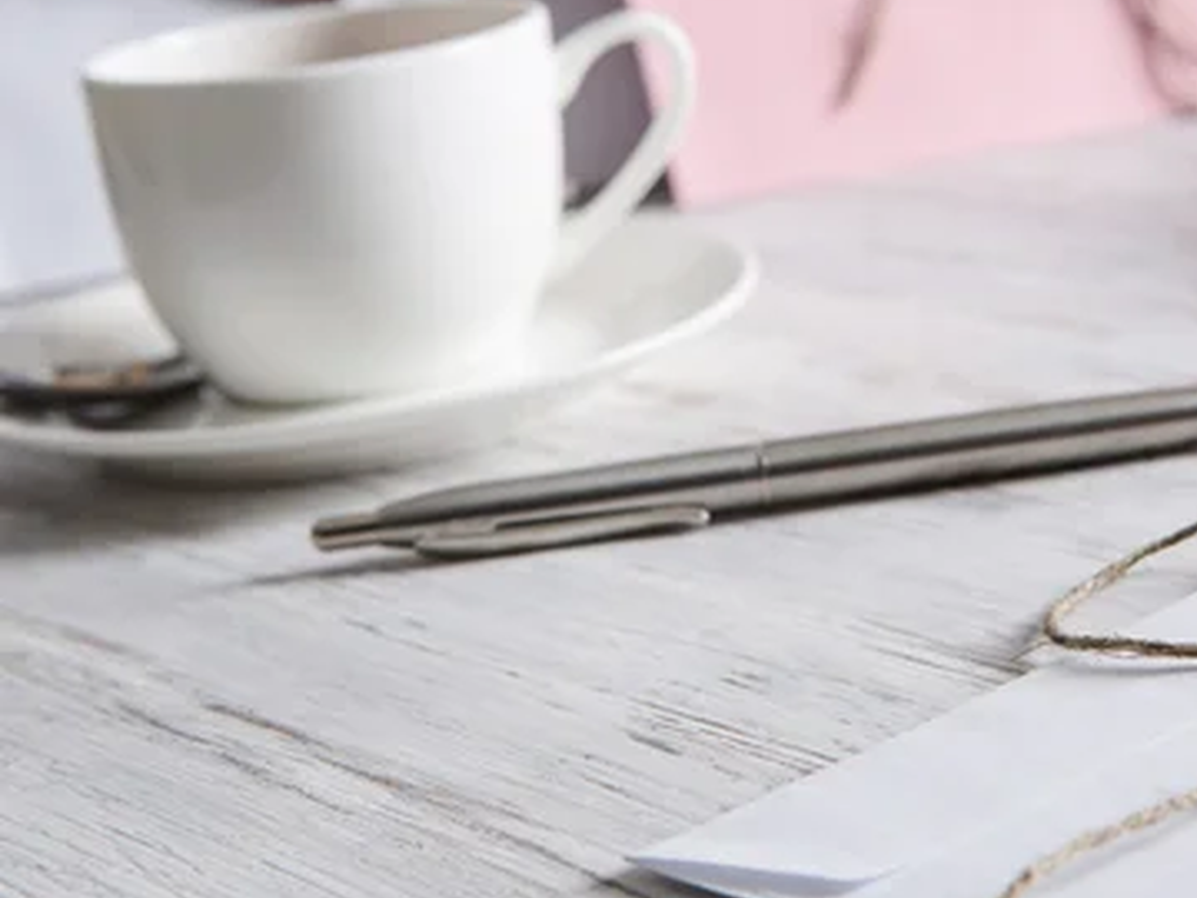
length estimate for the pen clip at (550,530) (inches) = 1.5
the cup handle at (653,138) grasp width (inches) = 0.7
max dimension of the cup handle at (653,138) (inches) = 1.6
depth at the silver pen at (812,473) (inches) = 18.4
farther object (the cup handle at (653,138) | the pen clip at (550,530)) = cup handle
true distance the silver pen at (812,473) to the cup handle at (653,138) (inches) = 4.1
